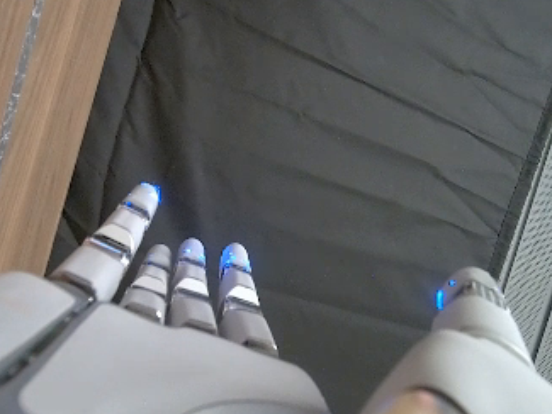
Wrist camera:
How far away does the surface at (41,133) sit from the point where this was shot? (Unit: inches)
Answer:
I'd estimate 15.0 in.
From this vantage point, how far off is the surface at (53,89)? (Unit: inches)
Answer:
Depth: 15.2 in.
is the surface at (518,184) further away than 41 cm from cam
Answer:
yes
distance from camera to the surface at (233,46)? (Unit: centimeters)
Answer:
I'd say 62.0 cm.
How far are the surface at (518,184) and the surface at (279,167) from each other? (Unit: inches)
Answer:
Just about 18.9 in.
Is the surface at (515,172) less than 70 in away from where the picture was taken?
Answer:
yes
